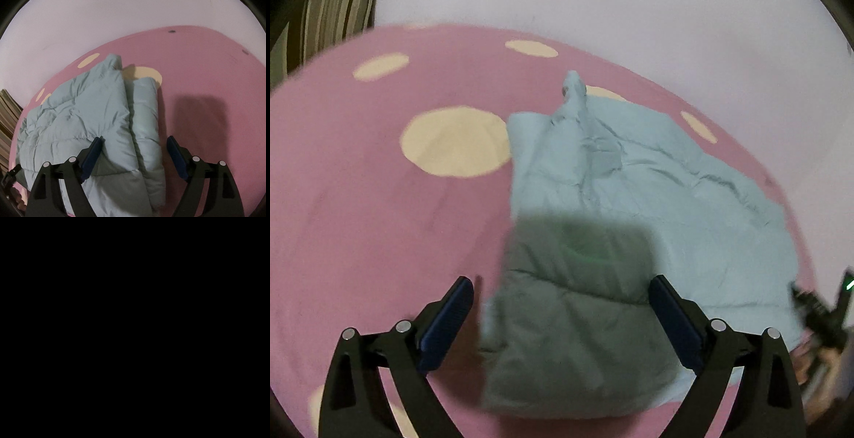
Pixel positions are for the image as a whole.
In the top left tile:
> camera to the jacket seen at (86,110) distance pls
around 14.0 centimeters
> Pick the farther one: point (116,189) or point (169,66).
point (169,66)
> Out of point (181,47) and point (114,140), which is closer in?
point (114,140)
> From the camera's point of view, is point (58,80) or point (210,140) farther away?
point (58,80)
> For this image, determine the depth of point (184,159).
around 6.6 centimeters
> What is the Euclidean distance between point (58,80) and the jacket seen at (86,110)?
around 36.0 centimeters
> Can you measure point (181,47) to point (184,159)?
around 25.4 centimeters
